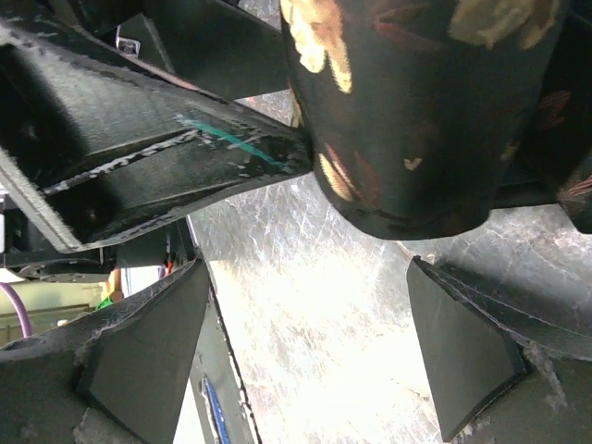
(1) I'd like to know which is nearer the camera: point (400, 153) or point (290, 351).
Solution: point (400, 153)
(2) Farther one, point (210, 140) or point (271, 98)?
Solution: point (271, 98)
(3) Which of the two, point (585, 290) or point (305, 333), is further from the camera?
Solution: point (305, 333)
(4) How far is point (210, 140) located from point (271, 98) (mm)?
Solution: 143
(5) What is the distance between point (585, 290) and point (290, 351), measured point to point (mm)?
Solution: 173
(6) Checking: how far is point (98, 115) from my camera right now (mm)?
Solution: 119
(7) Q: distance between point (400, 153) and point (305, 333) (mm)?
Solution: 162
